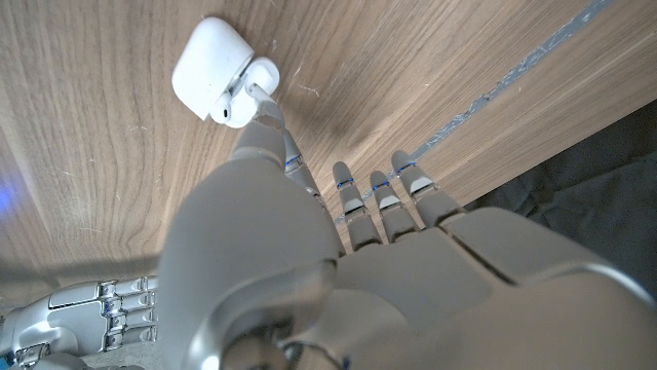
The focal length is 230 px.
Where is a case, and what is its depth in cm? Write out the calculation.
Position in the image: (210, 70)
Endpoints: (191, 110), (248, 44)
Span in pixels = √((248 - 191)² + (110 - 44)²) = 87 px
Actual span ≈ 5.6 cm
Depth = focal length × actual span / span in pixels = 230 × 5.6 / 87 = 14.8 cm
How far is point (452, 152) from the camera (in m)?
0.310
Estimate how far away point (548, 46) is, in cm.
20.5
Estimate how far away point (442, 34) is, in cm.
17.5
